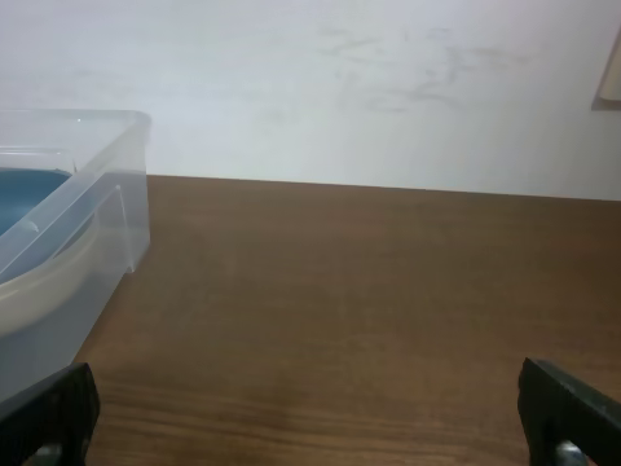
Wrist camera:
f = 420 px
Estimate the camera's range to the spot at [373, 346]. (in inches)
Roughly 13.4 inches.
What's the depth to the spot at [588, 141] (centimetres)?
That's 57.0 centimetres.
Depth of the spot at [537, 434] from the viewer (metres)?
0.084 metres.
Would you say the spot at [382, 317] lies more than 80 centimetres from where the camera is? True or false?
false
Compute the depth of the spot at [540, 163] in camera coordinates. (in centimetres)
59.1 centimetres or so.
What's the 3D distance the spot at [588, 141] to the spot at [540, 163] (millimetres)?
The distance is about 63 millimetres.
